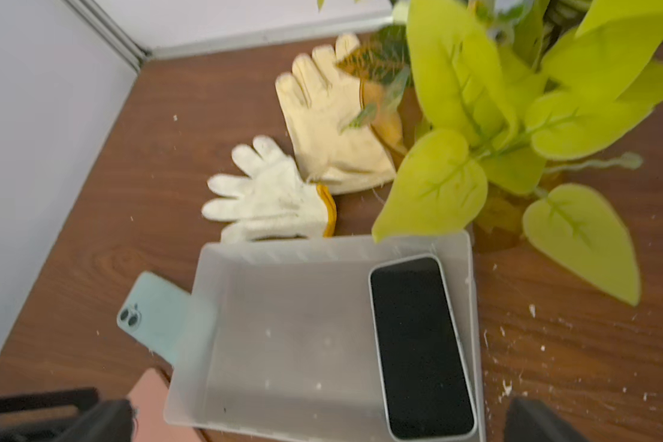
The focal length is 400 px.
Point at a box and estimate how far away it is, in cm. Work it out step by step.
Location: (278, 364)
Opposite edges: (190, 306), (479, 354)
Span in the image = sqrt((479 - 190)**2 + (354 - 306)**2) = 293 px
Physical span ~ 30.7 cm
Distance = focal length * physical span / span in the image = 400 * 30.7 / 293 = 41.9 cm
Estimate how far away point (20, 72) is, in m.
0.66
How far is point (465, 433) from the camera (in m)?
0.33
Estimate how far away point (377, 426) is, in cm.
36.6
